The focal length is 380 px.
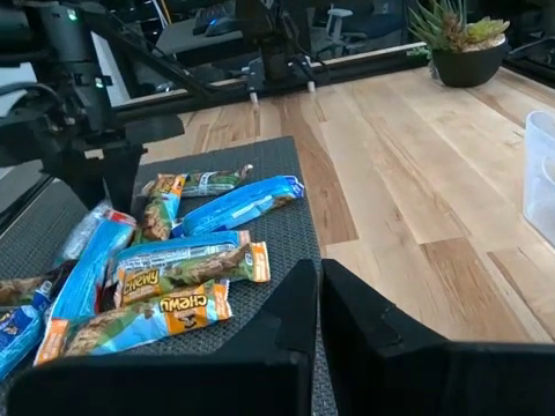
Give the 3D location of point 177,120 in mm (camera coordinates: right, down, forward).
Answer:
(-95, -83, 360)

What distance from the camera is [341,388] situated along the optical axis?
7.9cm

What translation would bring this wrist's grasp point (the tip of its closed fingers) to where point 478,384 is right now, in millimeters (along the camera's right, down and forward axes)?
(9, -2, -73)

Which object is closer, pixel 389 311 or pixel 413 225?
pixel 389 311

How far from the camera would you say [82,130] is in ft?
1.07

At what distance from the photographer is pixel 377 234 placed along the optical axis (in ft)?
1.05

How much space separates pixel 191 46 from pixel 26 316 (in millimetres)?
864

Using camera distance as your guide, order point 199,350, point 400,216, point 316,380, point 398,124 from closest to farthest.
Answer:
point 316,380
point 199,350
point 400,216
point 398,124

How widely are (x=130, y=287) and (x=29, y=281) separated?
0.10 m

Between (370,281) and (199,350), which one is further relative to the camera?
(370,281)

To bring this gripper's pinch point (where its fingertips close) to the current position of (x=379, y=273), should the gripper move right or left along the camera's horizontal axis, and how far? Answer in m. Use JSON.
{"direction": "right", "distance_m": 0.066}

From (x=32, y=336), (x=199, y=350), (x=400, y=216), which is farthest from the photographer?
(x=400, y=216)

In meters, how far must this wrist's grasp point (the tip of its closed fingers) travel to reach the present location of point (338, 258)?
0.20

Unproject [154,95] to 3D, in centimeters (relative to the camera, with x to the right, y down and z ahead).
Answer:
(-24.5, -22.4, 75.1)

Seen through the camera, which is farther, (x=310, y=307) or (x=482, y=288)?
(x=482, y=288)

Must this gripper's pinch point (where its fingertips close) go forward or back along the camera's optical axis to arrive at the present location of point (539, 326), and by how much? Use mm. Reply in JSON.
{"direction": "forward", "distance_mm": 116}

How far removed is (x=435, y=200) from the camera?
0.35m

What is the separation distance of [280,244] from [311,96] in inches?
15.58

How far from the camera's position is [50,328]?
270 mm

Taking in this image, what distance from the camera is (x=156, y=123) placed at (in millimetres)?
342

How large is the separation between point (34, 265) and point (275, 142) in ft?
1.04

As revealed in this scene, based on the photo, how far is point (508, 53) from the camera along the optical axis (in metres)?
0.61

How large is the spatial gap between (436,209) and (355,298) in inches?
11.28

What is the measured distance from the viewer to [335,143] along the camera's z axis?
484 millimetres

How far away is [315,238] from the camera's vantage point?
330 mm

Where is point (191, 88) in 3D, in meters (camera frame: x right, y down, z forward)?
(-0.161, -0.224, 0.707)

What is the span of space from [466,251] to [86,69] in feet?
1.16
